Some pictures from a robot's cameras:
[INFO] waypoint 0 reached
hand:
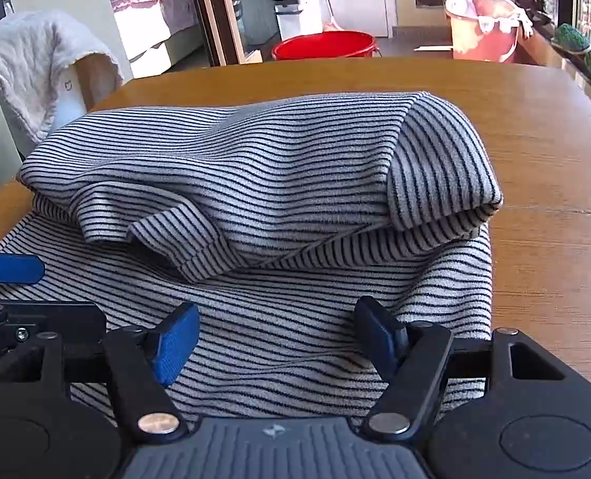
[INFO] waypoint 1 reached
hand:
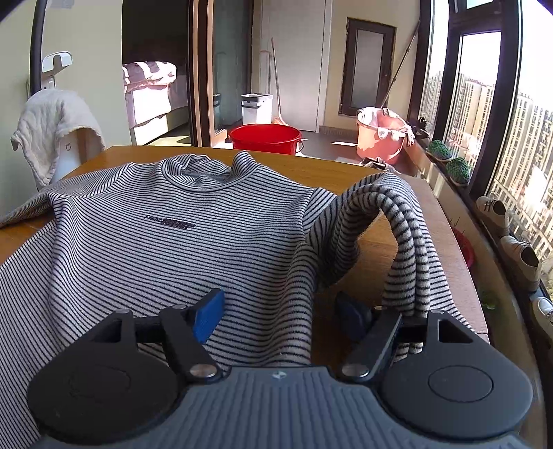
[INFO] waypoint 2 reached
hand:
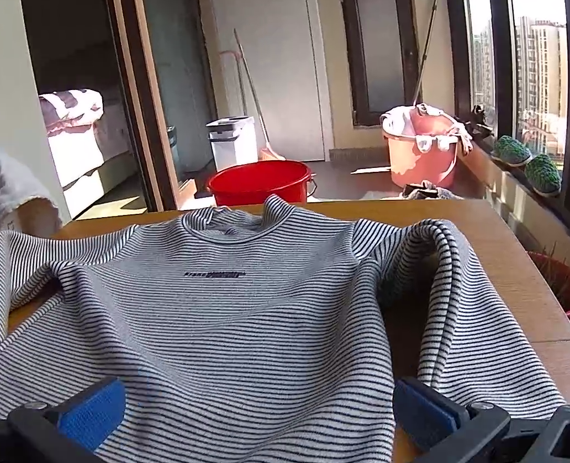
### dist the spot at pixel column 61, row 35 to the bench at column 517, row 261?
A string stretched from the spot at pixel column 61, row 35 to the bench at column 517, row 261 would measure 202.5 centimetres.

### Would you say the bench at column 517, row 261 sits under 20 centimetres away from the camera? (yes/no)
No.

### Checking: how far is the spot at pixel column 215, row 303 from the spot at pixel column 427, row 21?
The actual distance between the spot at pixel column 215, row 303 and the spot at pixel column 427, row 21 is close to 246.5 centimetres.

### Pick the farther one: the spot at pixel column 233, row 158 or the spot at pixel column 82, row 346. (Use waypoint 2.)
In terms of distance to the camera, between the spot at pixel column 233, row 158 and the spot at pixel column 82, row 346 the larger belongs to the spot at pixel column 233, row 158.

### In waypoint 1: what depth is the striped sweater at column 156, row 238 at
The picture puts the striped sweater at column 156, row 238 at a depth of 19.7 centimetres.

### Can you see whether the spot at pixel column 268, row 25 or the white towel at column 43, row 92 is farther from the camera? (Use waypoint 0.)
Comparing the white towel at column 43, row 92 and the spot at pixel column 268, row 25, the more distant object is the spot at pixel column 268, row 25.

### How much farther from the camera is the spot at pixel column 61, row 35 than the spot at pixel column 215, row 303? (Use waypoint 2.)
The distance from the camera to the spot at pixel column 61, row 35 exceeds that to the spot at pixel column 215, row 303 by 127.0 centimetres.

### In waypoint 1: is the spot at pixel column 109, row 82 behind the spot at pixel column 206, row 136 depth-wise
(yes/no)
No.

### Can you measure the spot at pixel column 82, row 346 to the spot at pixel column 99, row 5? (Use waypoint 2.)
Going straight from the spot at pixel column 82, row 346 to the spot at pixel column 99, row 5 covers 176.5 centimetres.

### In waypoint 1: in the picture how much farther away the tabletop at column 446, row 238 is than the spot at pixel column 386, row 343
Compared with the spot at pixel column 386, row 343, the tabletop at column 446, row 238 is farther from the lens by 16.9 centimetres.

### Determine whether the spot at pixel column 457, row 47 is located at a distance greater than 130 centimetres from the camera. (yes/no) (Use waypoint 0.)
Yes.

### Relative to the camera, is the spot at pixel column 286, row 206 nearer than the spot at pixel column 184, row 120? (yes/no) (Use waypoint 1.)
Yes.

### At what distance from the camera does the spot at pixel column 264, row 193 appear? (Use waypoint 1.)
The picture puts the spot at pixel column 264, row 193 at a depth of 22.6 centimetres.

